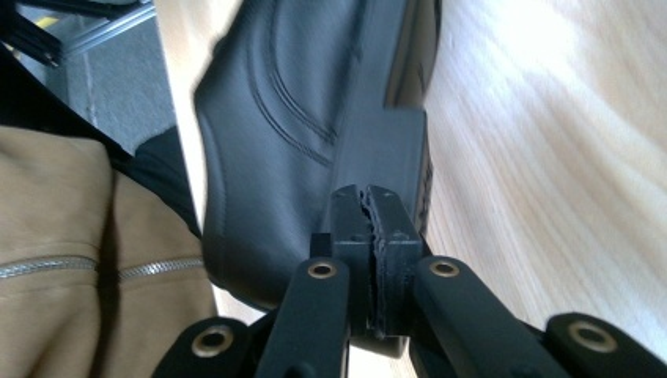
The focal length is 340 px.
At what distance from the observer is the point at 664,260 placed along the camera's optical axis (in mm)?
156

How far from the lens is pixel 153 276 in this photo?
242 millimetres

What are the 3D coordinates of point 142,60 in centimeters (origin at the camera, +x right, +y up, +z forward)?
(-65.7, 44.8, 117.4)

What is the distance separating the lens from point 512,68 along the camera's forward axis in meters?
0.193

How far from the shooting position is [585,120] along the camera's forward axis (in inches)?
6.97

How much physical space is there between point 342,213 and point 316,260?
0.019 meters

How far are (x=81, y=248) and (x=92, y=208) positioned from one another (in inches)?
1.16

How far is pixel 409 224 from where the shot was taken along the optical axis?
83mm

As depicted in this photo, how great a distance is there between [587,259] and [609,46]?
115mm

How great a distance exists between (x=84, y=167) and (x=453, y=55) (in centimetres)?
25.1

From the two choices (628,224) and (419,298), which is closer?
(419,298)

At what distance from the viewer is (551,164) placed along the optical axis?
0.580ft

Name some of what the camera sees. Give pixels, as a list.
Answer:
- shoe (268,158)

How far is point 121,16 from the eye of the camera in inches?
49.12

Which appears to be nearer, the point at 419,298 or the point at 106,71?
the point at 419,298

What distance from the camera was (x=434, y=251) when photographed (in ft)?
0.596

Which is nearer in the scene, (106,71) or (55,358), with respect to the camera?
(55,358)

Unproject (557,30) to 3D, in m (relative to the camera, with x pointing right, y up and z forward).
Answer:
(0.127, 0.090, 0.191)
